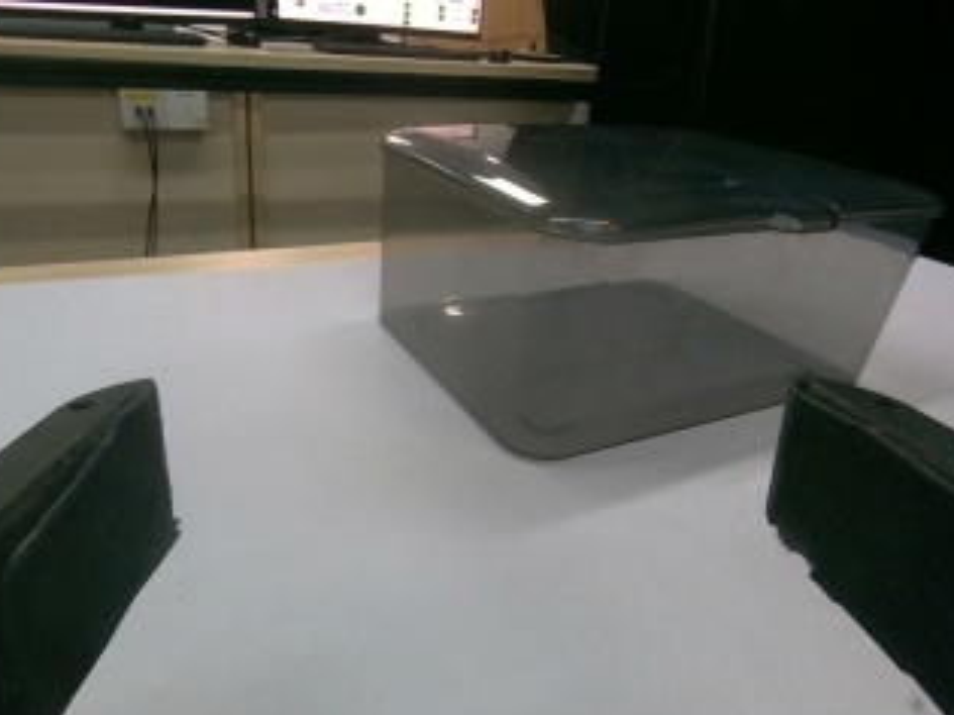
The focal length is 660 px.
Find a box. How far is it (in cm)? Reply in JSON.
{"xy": [643, 289], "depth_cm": 24.5}
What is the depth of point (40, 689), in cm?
6.4
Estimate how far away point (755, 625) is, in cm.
20.3
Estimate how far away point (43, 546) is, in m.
0.064
